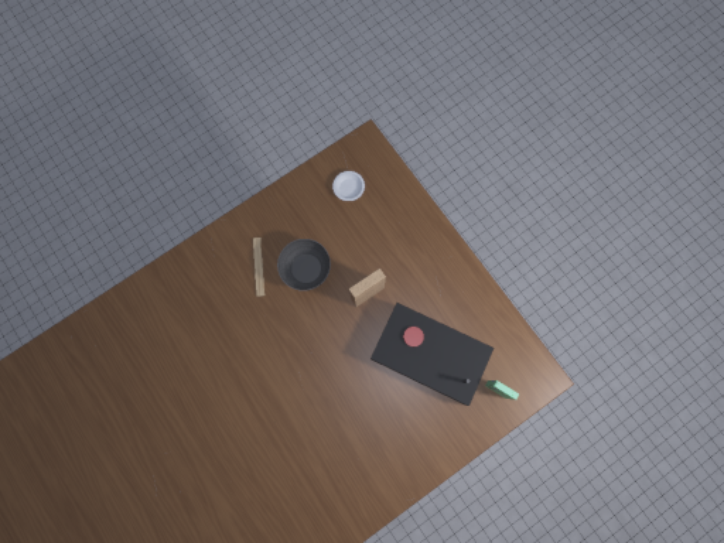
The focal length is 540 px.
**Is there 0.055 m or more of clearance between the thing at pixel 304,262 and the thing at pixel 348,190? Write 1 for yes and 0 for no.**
1

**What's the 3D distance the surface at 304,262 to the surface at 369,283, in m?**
~0.192 m

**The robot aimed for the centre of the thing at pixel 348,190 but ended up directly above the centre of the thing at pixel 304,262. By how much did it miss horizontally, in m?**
~0.199 m

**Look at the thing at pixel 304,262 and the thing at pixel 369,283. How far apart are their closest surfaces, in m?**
~0.060 m

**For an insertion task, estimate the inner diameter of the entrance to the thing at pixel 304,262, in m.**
~0.104 m

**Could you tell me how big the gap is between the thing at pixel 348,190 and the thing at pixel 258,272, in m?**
~0.183 m

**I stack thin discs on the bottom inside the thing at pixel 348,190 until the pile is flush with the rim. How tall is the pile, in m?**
~0.012 m

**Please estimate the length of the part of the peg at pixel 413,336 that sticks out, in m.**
~0.008 m

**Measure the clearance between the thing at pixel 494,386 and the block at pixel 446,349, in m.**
~0.021 m

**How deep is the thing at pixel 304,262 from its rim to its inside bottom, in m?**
~0.040 m

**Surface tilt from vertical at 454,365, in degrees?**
~90°

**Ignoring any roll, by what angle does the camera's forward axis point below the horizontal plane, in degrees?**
~78°

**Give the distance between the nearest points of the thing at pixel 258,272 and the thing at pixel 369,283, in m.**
~0.179 m

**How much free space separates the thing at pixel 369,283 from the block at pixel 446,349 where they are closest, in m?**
~0.043 m

